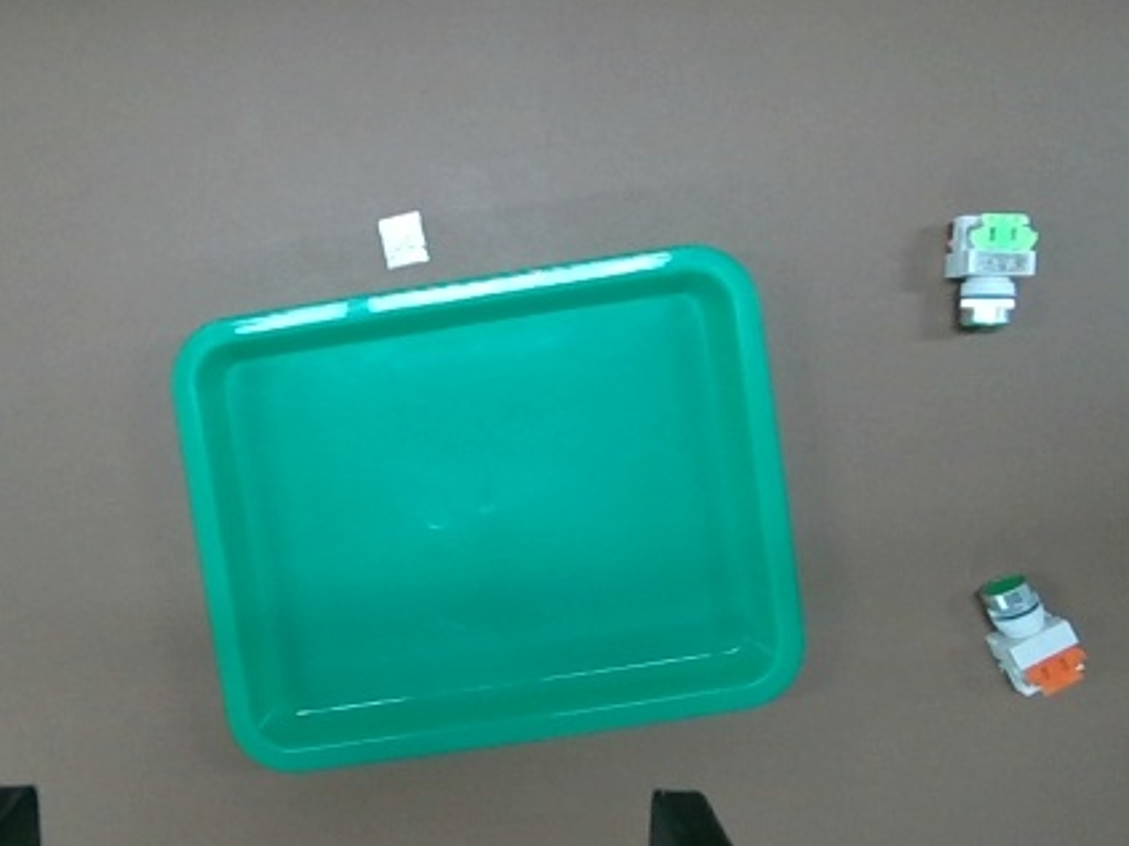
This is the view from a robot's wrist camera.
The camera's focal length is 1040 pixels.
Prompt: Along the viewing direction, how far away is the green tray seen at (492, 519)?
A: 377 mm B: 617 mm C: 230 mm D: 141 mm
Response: B

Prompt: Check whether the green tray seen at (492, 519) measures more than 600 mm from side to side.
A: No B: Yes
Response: A

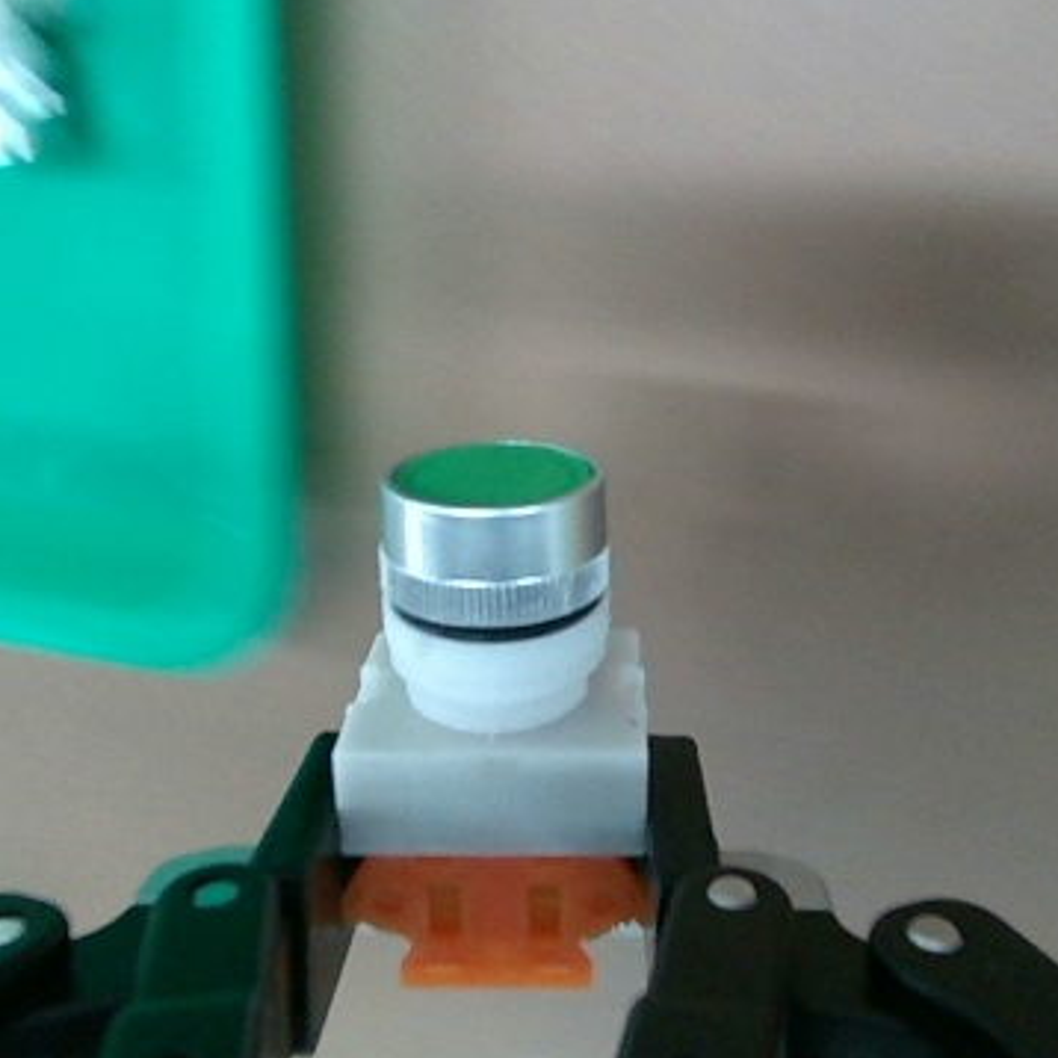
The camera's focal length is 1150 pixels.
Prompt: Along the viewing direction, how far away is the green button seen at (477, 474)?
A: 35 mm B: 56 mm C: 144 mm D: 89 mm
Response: C

